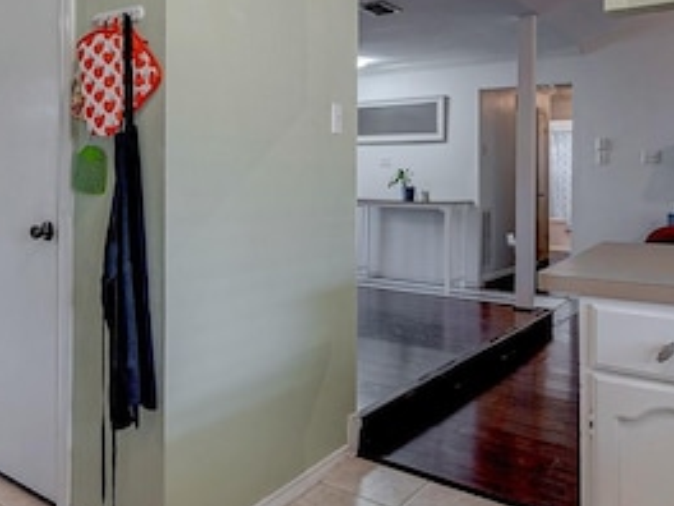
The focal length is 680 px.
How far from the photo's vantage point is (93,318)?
1999 millimetres

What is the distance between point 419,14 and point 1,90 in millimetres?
3907

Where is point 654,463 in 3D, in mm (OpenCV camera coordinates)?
(630, 426, 1715)

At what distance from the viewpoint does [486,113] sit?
25.6ft

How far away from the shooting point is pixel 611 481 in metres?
1.76

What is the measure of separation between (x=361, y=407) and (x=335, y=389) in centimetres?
35

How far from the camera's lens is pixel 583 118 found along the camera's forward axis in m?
6.66

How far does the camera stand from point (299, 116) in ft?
7.94

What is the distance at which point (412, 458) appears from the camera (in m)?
2.96

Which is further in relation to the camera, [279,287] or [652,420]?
[279,287]

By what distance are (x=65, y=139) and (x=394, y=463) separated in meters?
1.80

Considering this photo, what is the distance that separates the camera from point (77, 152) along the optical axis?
1955mm

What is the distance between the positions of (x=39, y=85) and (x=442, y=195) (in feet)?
20.4

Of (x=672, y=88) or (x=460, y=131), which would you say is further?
(x=460, y=131)

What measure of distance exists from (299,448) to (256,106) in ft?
4.05

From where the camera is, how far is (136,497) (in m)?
1.98

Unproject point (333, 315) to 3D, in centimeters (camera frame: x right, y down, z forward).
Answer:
(-5, 23, 271)

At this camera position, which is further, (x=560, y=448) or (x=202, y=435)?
(x=560, y=448)

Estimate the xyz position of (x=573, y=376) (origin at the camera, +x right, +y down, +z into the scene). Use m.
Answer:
(1.21, 0.64, 4.28)

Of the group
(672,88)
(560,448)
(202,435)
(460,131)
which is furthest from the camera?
(460,131)

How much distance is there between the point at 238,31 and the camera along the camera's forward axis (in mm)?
2049

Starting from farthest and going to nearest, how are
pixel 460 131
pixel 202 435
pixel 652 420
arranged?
pixel 460 131 → pixel 202 435 → pixel 652 420

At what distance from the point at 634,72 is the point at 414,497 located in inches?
197
